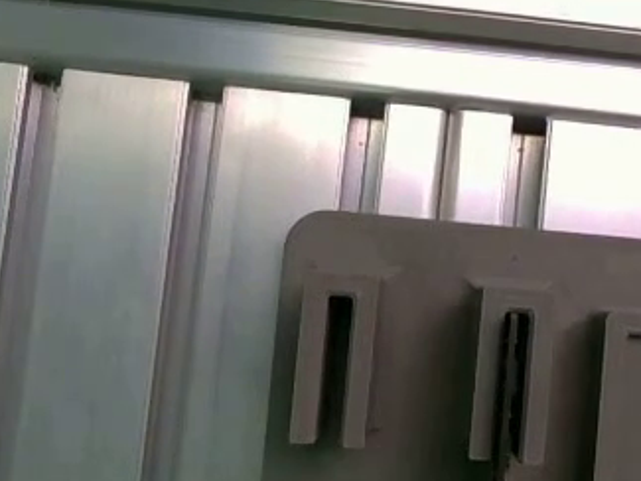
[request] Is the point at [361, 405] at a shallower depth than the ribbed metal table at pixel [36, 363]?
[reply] Yes
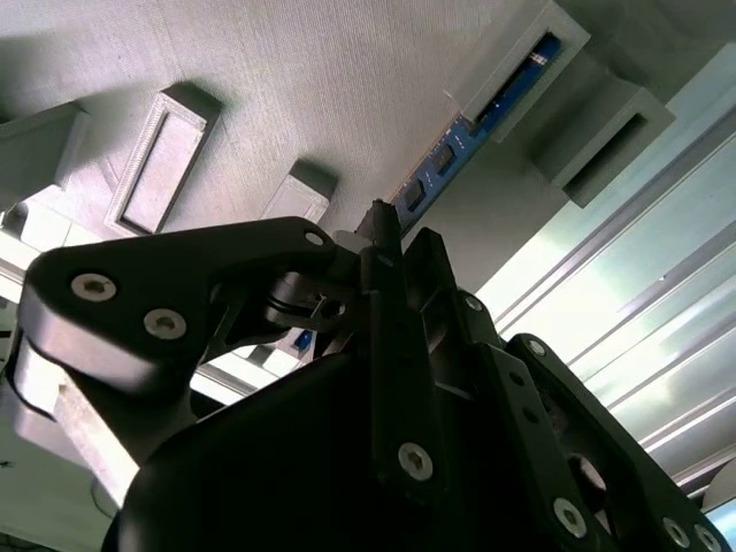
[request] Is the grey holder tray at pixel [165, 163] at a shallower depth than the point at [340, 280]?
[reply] No
